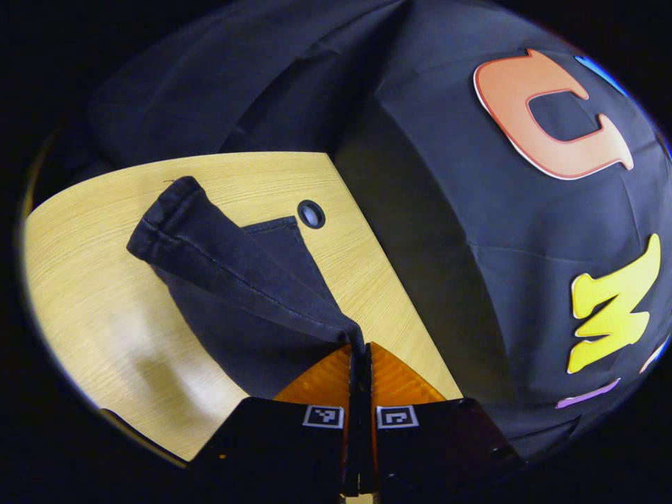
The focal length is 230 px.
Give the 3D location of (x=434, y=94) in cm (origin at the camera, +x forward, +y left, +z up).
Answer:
(26.1, -15.2, 30.6)

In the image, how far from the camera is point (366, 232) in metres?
0.452

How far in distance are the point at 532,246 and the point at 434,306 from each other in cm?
24.5

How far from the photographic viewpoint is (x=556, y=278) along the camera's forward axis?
0.809 ft

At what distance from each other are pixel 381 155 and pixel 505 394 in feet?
2.581

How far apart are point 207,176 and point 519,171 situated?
0.453m

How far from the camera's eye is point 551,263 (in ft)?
0.814

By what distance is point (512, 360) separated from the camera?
335 millimetres

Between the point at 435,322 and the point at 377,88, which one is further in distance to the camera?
the point at 435,322

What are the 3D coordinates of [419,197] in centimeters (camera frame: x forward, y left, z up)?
(35.3, -14.1, 10.7)

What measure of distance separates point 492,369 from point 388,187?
0.551 meters

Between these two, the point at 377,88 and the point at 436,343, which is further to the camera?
the point at 436,343

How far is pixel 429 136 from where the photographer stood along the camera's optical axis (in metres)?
0.299

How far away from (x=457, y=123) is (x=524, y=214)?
0.663 ft

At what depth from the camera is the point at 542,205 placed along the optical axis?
23.5 centimetres

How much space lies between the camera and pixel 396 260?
1.469 feet

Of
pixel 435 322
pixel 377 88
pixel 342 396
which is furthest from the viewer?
pixel 435 322

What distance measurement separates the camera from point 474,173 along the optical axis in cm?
28.4

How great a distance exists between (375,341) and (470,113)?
0.459 meters

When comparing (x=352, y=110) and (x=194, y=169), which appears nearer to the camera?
(x=194, y=169)

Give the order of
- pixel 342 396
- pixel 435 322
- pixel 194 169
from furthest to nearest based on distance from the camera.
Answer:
pixel 435 322 → pixel 194 169 → pixel 342 396

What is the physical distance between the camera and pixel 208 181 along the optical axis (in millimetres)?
241

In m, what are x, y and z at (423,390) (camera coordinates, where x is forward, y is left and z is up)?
(0.076, -0.037, -0.071)
